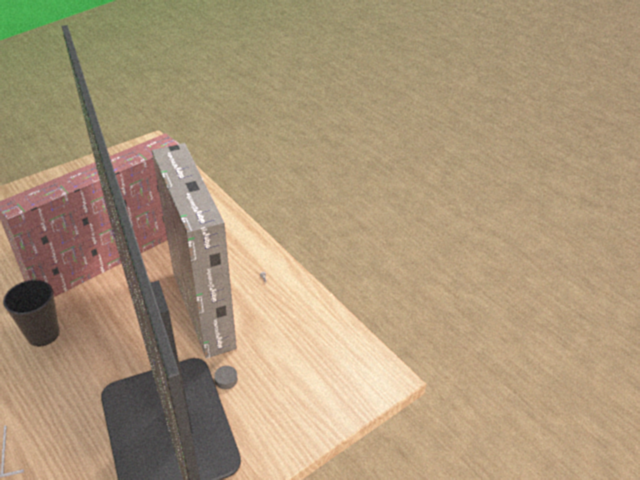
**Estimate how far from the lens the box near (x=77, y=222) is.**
Approximately 44.6 inches.

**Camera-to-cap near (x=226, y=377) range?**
Approximately 41.2 inches.

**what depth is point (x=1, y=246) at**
Approximately 50.4 inches.

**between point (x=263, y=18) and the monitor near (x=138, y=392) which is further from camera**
Point (x=263, y=18).

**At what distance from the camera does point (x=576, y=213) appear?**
Approximately 106.3 inches.

